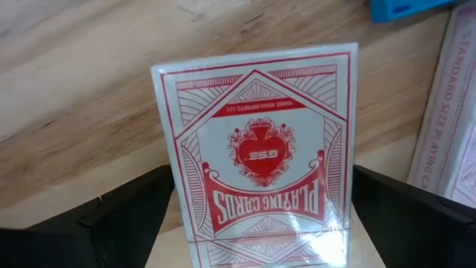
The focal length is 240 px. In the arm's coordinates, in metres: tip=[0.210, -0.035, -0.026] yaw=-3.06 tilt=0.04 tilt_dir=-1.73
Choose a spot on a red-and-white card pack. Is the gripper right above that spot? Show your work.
Red-and-white card pack: pixel (256, 160)
Spot straight below the gripper: (261, 178)
Error right in the image ≈ -0.005 m
Error up in the image ≈ 0.018 m
Image right, in the arm's axes = (cos(yaw), sin(yaw)) = (cos(-3.06), sin(-3.06)) = (-0.997, -0.082)
Image up, in the arm's axes = (-sin(yaw), cos(yaw)) = (0.082, -0.997)
Move = error right × image right + error up × image up = -0.005 × (-0.997, -0.082) + 0.018 × (0.082, -0.997) = (0.006, -0.018) m
Goal = tip + move = (0.210, -0.035) + (0.006, -0.018) = (0.216, -0.053) m
Length of the move = √(0.006² + (-0.018)²) = 0.019 m
Lined up (within 0.02 m)? 0.019 < 0.02, so yes
